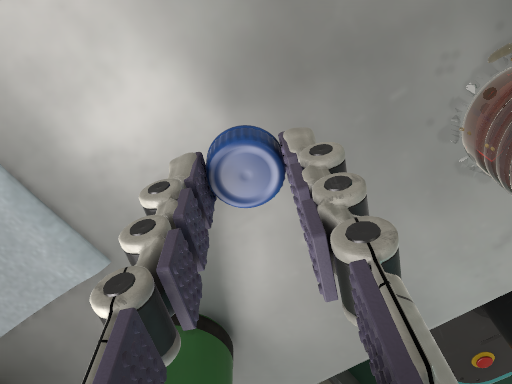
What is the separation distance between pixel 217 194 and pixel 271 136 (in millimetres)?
31

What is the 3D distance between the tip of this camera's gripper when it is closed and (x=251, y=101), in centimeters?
7.6

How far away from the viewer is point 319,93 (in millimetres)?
210

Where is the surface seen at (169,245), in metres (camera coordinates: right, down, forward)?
(-0.023, 0.014, 0.109)

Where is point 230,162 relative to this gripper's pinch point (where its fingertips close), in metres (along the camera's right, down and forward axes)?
(-0.006, -0.010, 0.004)

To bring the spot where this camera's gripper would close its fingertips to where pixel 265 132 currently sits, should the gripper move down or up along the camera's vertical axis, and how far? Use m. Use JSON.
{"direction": "up", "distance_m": 0.022}

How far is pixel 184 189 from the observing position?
0.136 m

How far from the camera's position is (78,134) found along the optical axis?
21.6cm

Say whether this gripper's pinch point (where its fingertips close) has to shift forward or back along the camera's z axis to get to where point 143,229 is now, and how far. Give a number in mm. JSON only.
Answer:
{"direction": "back", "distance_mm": 33}

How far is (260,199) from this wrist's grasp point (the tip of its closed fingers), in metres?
0.014

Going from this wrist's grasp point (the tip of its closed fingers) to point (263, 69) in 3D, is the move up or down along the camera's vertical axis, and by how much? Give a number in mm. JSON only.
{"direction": "up", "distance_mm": 59}

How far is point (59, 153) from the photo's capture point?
221mm

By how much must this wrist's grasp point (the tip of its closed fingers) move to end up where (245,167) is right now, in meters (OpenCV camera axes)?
(-0.001, -0.008, 0.006)

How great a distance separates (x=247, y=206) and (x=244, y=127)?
31mm

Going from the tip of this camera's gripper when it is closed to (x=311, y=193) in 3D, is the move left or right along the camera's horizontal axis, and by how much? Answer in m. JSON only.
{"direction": "right", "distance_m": 0.020}

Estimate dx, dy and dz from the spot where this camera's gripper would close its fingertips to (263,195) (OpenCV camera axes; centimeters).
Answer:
(0.6, 0.2, 1.2)

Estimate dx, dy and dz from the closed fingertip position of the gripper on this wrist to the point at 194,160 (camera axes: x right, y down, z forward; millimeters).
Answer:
(-20, -11, 6)

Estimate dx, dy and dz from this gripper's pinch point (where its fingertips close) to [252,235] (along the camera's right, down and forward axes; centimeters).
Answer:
(0.1, 2.8, 10.2)

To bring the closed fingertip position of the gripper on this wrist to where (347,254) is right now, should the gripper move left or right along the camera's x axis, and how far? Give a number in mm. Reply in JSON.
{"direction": "right", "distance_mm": 23}

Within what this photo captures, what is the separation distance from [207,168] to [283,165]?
0.029 metres
